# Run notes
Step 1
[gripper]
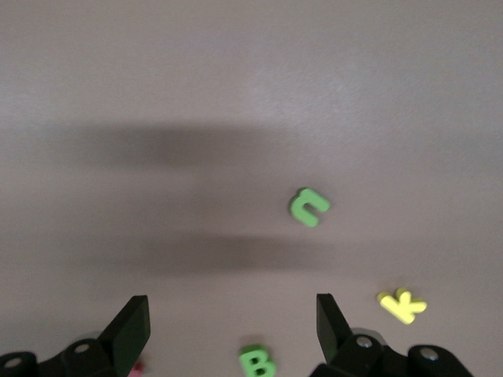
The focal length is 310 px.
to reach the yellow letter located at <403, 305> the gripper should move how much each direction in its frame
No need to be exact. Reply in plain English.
That's 0.13 m right, 0.04 m down and 0.07 m forward.
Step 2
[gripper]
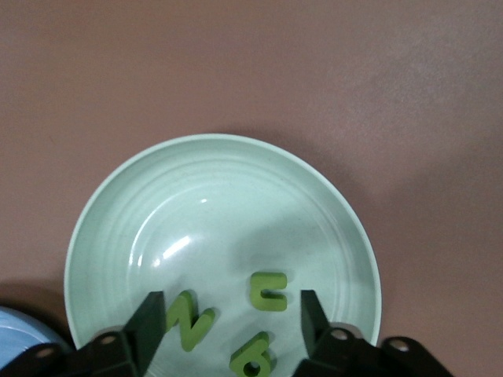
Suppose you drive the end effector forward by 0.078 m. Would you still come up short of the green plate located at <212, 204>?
No
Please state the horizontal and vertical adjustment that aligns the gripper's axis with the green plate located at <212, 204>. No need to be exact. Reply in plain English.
0.02 m left and 0.04 m up, then it's aligned.
